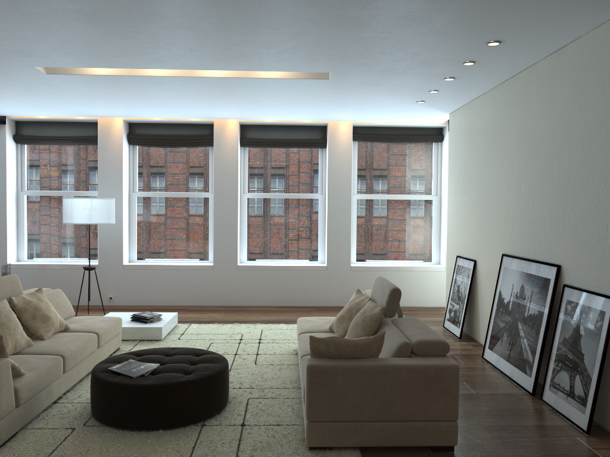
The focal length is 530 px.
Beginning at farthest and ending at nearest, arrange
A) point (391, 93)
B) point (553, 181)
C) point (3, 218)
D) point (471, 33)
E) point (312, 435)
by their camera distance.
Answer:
point (3, 218)
point (391, 93)
point (553, 181)
point (471, 33)
point (312, 435)

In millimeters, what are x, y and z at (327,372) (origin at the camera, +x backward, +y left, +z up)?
(-3401, -148, -930)

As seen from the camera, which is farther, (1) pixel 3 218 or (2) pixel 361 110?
(1) pixel 3 218

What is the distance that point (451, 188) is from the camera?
749 centimetres

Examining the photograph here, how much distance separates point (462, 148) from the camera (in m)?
7.05

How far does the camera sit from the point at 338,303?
866 cm

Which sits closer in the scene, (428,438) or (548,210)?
(428,438)

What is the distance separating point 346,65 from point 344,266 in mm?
4137

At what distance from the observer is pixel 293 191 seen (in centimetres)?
895

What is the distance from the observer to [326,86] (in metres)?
6.03

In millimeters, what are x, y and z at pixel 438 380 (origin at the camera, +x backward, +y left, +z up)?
(-3429, -864, -988)

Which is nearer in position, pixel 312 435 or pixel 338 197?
pixel 312 435

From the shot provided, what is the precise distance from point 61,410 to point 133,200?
205 inches

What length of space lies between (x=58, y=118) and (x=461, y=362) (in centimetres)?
701

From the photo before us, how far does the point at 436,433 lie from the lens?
3438 mm

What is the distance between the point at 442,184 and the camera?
8.92 metres

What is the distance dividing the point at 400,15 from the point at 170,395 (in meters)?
3.17

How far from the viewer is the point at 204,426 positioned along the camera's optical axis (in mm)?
3798

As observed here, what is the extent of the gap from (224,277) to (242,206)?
1.23 metres

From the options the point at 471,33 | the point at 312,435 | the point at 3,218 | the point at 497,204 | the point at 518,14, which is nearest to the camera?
the point at 312,435

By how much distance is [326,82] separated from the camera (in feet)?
19.1

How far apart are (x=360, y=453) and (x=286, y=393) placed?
3.92ft

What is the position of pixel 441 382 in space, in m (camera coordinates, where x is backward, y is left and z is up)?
(-3.43, -0.89, -1.00)
